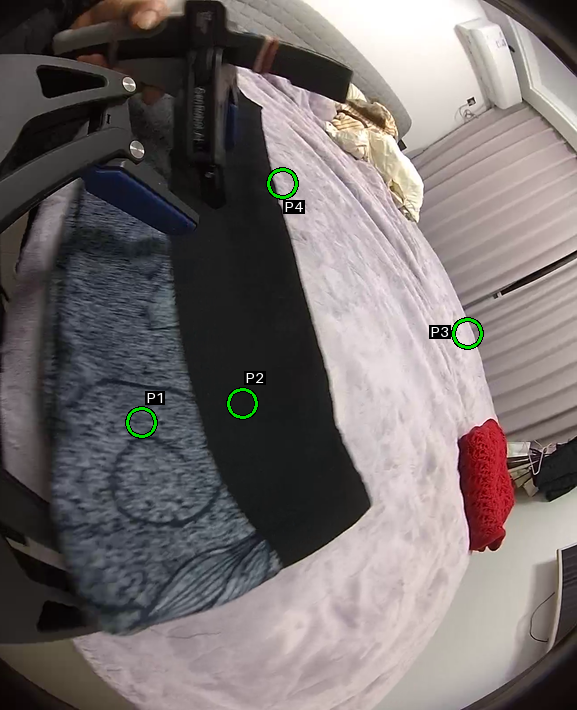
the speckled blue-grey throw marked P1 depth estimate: 9.0 cm
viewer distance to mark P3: 97.6 cm
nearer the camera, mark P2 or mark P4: mark P2
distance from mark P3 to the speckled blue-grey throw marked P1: 125.5 cm
